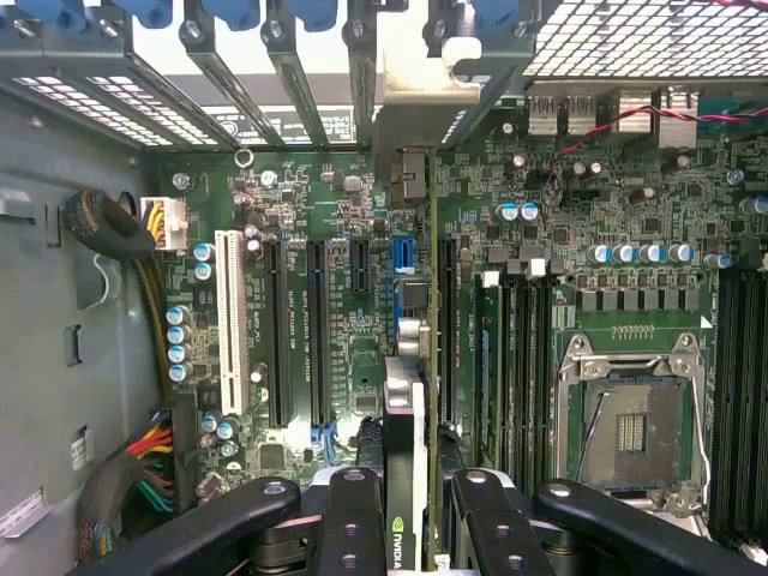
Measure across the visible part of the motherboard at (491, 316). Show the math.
True span ≈ 27.0 cm
Opposite edges: (170, 309), (717, 322)
Span in the image = √((717 − 170)² + (322 − 309)²) = 547 px
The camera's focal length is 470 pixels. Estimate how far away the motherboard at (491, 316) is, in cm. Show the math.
Depth = focal length × true span / span in the image = 470 × 27.0 / 547 = 23.2 cm
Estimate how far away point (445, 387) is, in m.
0.23
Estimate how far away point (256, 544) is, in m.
0.09
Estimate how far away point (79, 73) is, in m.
0.13
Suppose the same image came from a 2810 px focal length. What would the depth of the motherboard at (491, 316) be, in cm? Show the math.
Depth = focal length × true span / span in the image = 2810 × 27.0 / 547 = 138.7 cm
